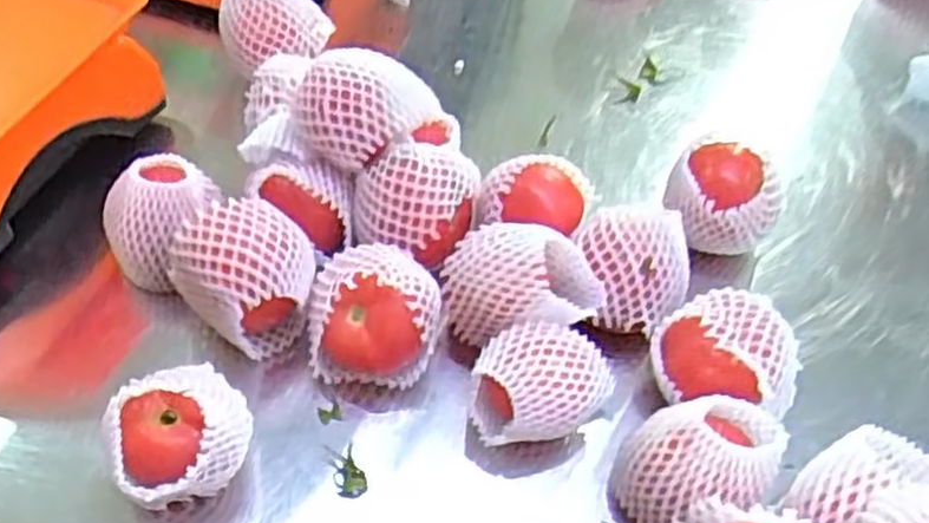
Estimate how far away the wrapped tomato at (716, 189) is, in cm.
60.5
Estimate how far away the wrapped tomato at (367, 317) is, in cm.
55.7
